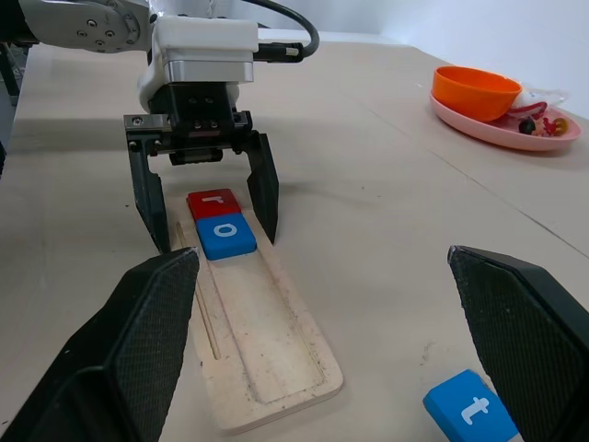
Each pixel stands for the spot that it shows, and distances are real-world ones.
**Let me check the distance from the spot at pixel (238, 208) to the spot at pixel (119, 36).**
They're about 0.150 m apart.

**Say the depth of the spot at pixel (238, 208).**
The spot at pixel (238, 208) sits about 0.250 m away.

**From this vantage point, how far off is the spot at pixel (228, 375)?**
I'd say 0.160 m.

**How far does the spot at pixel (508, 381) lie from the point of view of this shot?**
Estimated at 0.075 m.

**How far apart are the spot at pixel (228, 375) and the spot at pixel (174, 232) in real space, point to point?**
Straight line: 0.106 m.

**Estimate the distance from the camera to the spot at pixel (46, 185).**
0.260 m from the camera.

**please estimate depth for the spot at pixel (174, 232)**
About 0.233 m.

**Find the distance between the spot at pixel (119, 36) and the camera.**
Approximately 0.254 m.

